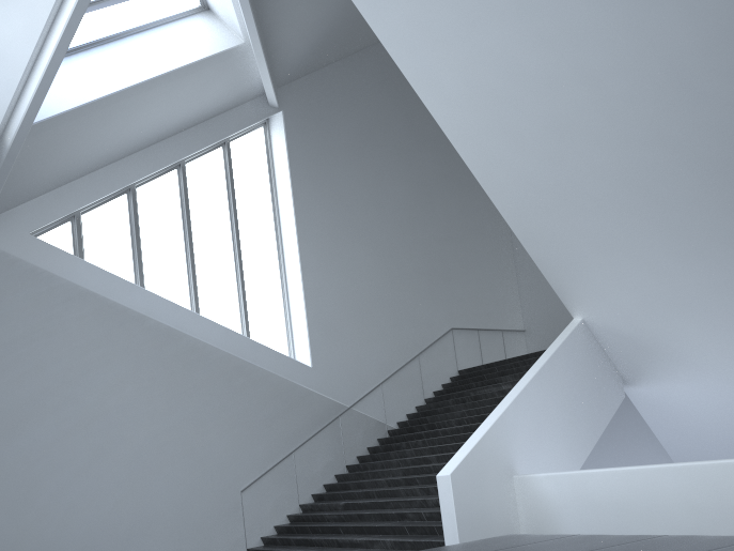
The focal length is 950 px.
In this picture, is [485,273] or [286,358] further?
[485,273]

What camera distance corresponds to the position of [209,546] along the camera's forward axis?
1752 cm

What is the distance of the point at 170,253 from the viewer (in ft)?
62.9

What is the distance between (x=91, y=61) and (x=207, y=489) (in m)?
8.02

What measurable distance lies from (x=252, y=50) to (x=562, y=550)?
13.3 meters

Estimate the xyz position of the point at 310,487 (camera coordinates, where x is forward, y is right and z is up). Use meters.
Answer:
(19.70, -1.19, -4.45)

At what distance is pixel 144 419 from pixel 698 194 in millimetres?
10216

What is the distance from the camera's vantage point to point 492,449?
543 inches

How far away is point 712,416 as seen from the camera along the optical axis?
18.1 metres

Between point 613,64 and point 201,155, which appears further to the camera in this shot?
point 201,155

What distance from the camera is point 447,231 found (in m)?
25.3

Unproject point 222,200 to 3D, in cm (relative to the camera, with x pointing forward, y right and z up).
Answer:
(2051, -312, 161)

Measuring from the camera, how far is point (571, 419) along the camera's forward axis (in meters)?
16.4

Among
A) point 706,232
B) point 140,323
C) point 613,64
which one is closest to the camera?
point 613,64

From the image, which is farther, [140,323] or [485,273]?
[485,273]

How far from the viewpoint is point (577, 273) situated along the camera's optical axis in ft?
53.9

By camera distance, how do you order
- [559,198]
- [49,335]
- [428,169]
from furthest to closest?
[428,169] → [49,335] → [559,198]

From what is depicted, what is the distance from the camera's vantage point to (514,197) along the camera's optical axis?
15.5 meters

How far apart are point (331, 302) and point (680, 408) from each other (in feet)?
25.4

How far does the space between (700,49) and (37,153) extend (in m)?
10.3

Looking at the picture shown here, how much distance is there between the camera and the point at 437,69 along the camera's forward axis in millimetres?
13740

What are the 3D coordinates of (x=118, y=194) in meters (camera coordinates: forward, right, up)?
(18.43, -4.84, 1.58)

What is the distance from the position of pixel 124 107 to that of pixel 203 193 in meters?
3.78
